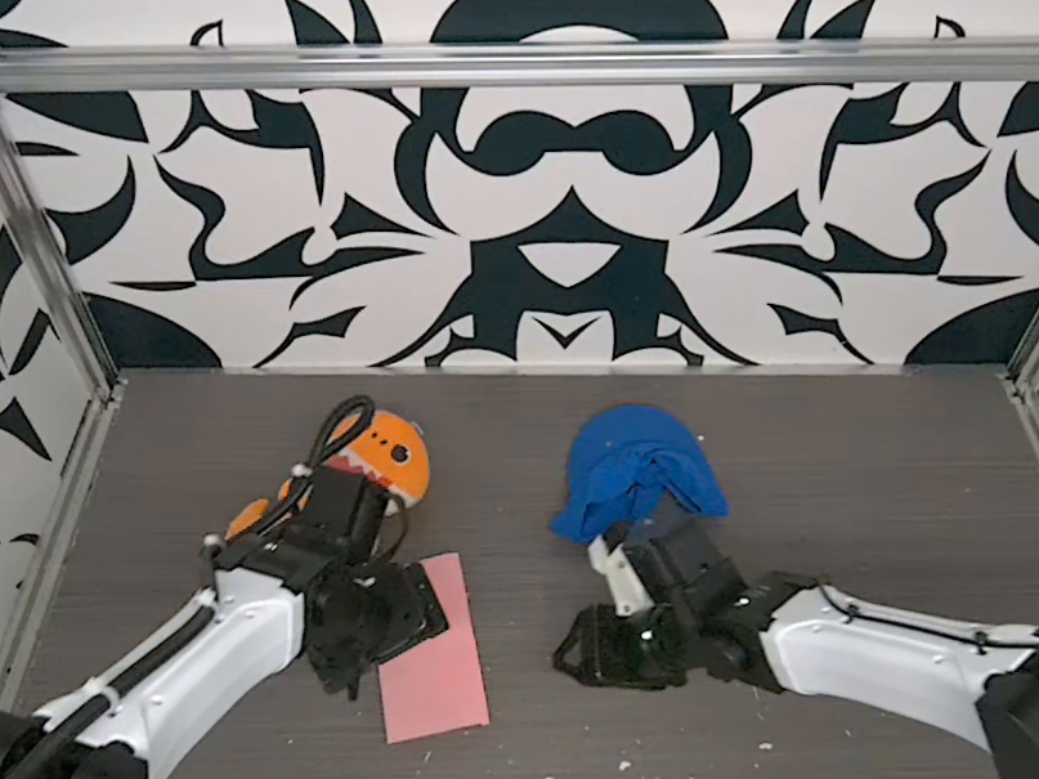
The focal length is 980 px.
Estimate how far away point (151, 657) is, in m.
0.531
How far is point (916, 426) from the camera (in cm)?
123.7
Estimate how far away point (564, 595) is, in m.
1.026
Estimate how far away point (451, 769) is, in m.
0.914
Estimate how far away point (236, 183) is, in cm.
107.6
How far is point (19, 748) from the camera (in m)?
0.480
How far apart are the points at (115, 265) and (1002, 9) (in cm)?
99.2
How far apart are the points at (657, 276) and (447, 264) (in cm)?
25.4
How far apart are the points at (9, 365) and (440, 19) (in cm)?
60.3
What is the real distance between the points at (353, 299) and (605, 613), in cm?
57.2
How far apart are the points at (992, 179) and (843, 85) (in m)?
0.222
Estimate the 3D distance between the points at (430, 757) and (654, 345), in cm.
60.8
